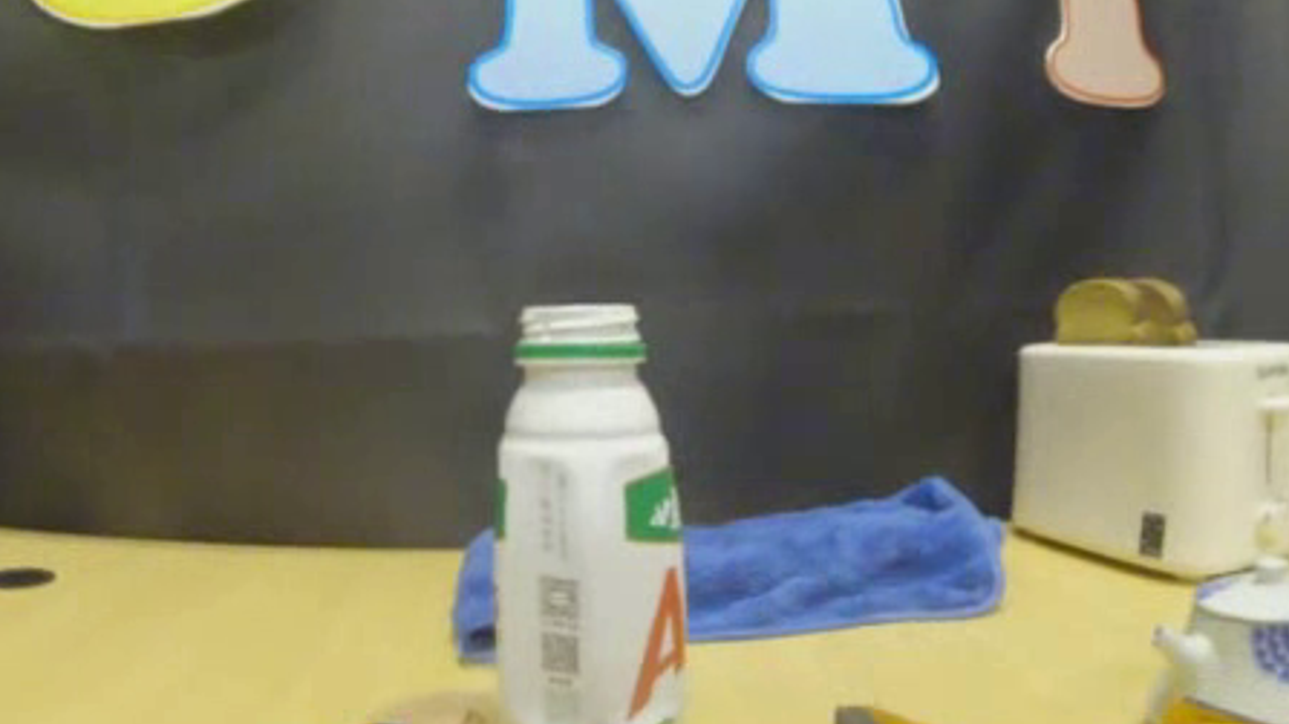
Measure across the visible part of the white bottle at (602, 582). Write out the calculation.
Actual span ≈ 5.7 cm
Opposite edges: (497, 586), (682, 580)
Span in pixels = √((682 - 497)² + (586 - 580)²) = 185 px
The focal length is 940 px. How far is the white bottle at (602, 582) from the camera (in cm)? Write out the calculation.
Depth = focal length × actual span / span in pixels = 940 × 5.7 / 185 = 29.0 cm
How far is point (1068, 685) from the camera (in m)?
0.400
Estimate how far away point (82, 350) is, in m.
0.674
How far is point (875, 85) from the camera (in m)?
0.731
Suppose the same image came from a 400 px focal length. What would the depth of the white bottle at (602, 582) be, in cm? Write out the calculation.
Depth = focal length × actual span / span in pixels = 400 × 5.7 / 185 = 12.3 cm
